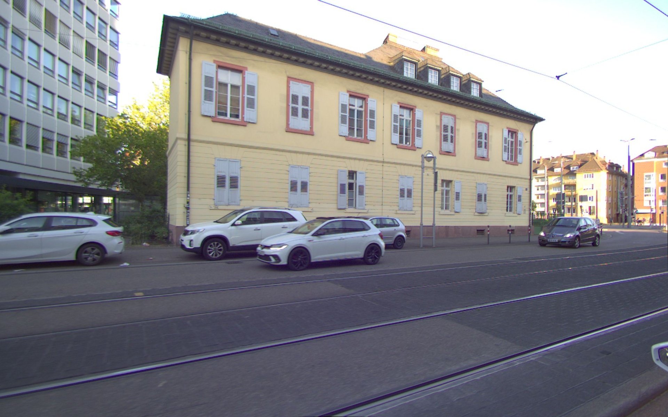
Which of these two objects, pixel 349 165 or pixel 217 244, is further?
pixel 349 165

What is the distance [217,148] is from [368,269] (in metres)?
9.86

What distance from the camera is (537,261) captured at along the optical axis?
34.0 ft

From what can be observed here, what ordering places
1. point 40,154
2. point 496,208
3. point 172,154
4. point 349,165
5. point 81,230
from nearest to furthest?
1. point 81,230
2. point 172,154
3. point 349,165
4. point 496,208
5. point 40,154

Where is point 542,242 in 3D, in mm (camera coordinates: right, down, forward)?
(11289, 1644, 18773)

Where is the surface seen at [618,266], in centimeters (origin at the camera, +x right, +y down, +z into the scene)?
(776, 147, 944)

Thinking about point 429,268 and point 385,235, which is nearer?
point 429,268

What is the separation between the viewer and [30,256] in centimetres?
909

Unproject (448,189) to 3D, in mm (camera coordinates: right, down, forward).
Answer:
(7496, -1389, 23011)

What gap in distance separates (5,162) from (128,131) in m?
9.58

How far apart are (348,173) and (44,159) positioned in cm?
2628

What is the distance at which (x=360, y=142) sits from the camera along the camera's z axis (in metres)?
19.1

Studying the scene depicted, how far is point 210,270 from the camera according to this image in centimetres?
900

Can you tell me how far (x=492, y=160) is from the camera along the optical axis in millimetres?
25060

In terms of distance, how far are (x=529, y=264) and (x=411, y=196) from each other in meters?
11.8

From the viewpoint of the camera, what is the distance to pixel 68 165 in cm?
3171

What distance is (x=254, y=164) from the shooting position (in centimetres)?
1611

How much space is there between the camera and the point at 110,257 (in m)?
10.9

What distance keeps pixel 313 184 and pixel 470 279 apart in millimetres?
11448

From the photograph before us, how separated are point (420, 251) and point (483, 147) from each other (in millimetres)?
13967

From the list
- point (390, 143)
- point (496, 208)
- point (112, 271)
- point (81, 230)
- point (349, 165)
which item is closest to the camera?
point (112, 271)

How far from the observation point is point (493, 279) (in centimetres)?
728
